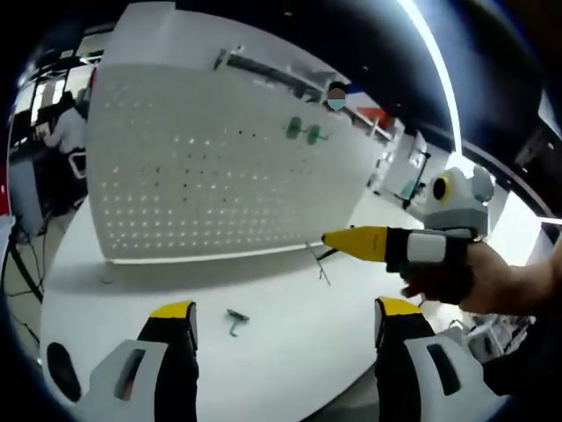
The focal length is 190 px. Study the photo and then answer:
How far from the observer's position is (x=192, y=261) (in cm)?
37.3

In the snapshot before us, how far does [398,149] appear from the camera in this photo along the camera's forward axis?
435.6 cm

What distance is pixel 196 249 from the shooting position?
1.202ft

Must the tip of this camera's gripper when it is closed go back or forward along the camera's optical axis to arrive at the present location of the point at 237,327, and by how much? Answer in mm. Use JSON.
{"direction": "forward", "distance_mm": 153}

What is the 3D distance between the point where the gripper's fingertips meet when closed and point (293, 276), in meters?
0.334

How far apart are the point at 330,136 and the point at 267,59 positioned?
2.821 m

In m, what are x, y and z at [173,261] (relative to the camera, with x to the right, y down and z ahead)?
(-0.239, 0.101, 0.347)

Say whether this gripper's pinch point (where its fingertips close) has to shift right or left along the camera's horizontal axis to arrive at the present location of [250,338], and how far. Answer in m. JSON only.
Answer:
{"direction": "left", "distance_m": 0.054}

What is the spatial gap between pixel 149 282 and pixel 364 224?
0.939m

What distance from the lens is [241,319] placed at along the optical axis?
0.966 feet

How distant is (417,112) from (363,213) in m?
4.012

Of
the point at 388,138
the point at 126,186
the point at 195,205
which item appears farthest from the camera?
the point at 388,138

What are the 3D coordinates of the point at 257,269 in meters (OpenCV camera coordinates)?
(-0.061, 0.128, 0.424)

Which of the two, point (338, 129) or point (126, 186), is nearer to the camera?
point (126, 186)

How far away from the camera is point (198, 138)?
25.5 centimetres

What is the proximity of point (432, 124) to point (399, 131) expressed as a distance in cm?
107.6

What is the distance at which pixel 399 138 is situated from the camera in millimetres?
4172

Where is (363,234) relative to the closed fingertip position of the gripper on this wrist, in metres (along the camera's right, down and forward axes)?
(0.060, -0.036, 0.002)

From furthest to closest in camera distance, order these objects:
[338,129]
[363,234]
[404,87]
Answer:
1. [404,87]
2. [338,129]
3. [363,234]

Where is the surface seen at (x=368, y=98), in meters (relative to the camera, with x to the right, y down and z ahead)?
(1.932, -2.637, 3.343)

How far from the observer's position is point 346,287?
457 mm

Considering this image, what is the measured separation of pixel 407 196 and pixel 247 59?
251.8 cm

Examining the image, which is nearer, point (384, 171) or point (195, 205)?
point (195, 205)

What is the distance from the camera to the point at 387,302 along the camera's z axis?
90 mm

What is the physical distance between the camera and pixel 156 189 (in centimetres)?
25.9

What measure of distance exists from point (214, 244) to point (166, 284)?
0.457ft
